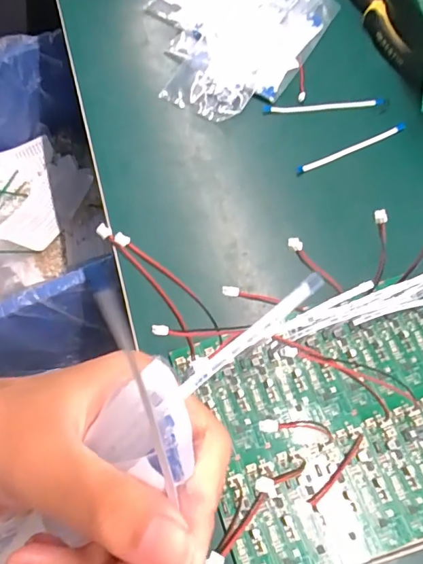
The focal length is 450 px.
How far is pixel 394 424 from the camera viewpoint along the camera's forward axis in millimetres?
310

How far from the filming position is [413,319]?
34.4 cm

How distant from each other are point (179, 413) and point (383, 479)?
219 millimetres

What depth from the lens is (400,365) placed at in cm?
32.9

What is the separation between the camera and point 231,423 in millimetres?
311

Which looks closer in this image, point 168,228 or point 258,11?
point 168,228

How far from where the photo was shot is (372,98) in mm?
435

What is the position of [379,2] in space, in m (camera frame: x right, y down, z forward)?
(0.173, -0.288, 0.459)

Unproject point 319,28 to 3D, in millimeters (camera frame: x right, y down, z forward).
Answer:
(113, -266, 468)

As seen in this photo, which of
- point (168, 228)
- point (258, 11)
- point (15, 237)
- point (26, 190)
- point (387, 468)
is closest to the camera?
point (387, 468)

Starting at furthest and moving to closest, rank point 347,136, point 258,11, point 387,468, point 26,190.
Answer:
1. point 26,190
2. point 258,11
3. point 347,136
4. point 387,468

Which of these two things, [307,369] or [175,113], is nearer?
[307,369]

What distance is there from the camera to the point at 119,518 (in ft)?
0.380

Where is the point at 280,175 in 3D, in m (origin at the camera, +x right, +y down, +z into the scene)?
(0.062, -0.095, 0.399)

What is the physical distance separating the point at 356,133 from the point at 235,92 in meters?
0.120

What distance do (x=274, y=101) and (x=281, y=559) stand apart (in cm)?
37.9

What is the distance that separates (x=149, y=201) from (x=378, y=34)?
297 millimetres

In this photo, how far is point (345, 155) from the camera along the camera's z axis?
0.409 metres

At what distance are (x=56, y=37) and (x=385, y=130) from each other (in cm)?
50.0

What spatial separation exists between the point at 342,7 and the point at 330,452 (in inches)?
17.59

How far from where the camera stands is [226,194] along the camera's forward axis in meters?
0.391

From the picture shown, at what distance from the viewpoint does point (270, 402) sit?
316 millimetres
